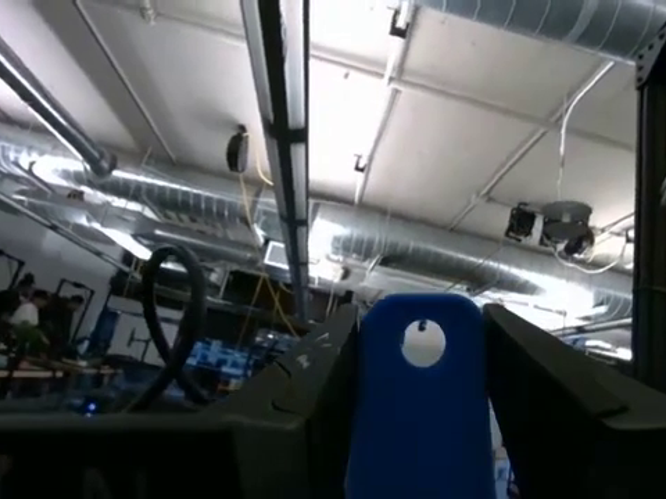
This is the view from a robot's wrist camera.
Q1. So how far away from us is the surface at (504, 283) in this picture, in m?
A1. ~4.437m

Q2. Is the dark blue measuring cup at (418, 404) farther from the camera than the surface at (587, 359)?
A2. yep

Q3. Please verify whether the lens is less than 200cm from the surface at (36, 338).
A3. nope

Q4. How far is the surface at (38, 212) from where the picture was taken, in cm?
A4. ~555.5cm

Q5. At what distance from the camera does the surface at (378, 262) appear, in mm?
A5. ~4766mm

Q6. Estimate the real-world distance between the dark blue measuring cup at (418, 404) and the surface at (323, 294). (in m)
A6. ~5.746m

